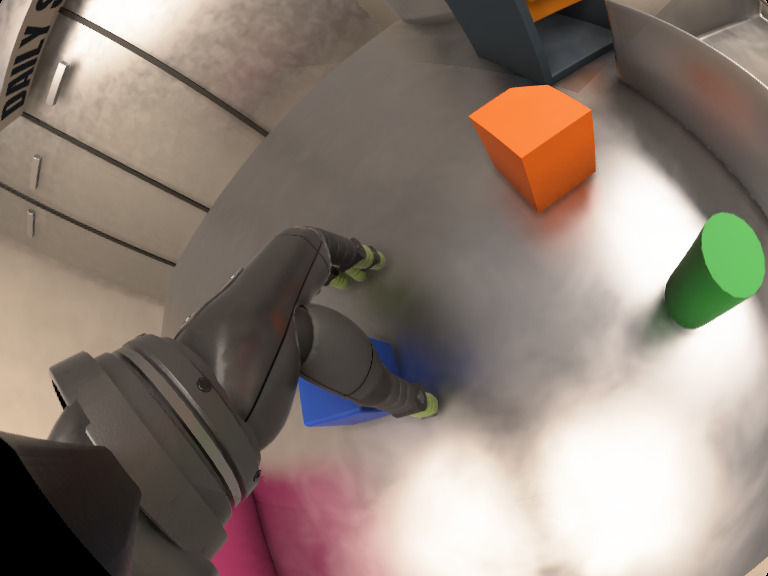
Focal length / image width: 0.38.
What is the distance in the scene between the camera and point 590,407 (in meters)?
0.12

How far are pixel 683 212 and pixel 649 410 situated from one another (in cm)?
12.0

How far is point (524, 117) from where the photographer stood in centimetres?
13.1

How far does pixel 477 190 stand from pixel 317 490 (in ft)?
0.90

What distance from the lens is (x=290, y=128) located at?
501 millimetres

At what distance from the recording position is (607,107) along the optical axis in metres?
0.15

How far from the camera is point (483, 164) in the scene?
205mm

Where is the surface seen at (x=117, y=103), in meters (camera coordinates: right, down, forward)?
(-1.145, -0.793, 0.667)

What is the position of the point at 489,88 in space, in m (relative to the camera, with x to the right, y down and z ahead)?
(0.105, -0.199, 0.226)

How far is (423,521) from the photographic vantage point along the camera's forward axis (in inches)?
5.64

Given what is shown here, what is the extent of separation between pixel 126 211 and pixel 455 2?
1.72 metres

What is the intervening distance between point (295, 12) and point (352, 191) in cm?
109.8

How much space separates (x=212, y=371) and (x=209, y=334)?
1.1cm

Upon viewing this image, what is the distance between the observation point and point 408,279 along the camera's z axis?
0.701 feet

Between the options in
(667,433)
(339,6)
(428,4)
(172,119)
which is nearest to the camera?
(667,433)

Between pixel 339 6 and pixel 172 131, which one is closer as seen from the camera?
pixel 339 6

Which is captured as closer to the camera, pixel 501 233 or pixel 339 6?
pixel 501 233

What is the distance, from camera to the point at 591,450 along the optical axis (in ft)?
0.35

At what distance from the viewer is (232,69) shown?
819mm

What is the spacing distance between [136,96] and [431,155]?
1.37 m

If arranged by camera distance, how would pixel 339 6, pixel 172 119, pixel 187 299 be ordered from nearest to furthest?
pixel 187 299 < pixel 339 6 < pixel 172 119

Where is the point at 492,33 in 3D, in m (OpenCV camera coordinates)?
(0.102, -0.239, 0.182)

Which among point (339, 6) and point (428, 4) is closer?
point (428, 4)
